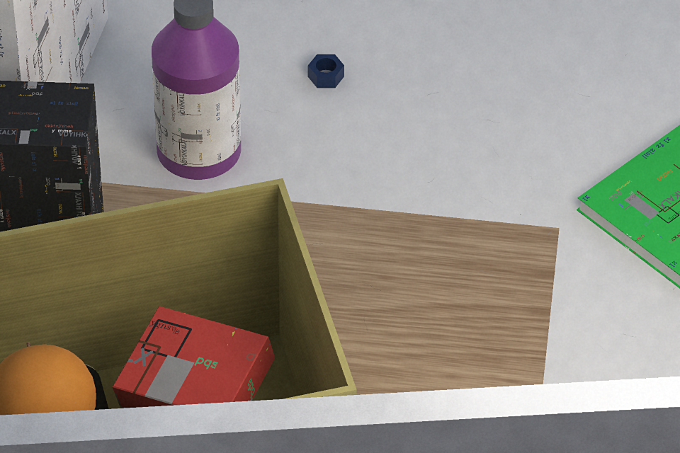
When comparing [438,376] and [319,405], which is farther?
[438,376]

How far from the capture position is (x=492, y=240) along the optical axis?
230.8cm

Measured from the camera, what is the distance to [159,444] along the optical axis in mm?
1542

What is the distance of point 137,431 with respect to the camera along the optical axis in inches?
60.59

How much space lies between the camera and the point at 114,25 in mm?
2466

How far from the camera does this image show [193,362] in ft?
6.837

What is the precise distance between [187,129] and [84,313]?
0.213 m

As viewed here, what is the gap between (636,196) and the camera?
2.322 meters

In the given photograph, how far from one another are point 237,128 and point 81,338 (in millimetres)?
249

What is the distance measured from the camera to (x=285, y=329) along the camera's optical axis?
2.208 meters

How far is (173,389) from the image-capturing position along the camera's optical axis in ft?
6.798

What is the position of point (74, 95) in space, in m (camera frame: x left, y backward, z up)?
(0.194, -2.173, 0.096)

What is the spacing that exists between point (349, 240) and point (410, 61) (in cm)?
20.4

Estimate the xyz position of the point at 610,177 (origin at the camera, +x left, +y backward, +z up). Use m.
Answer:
(-0.212, -2.335, 0.039)

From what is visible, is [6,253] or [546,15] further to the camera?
[546,15]

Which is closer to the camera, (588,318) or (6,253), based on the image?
(6,253)

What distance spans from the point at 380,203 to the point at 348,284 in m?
0.089
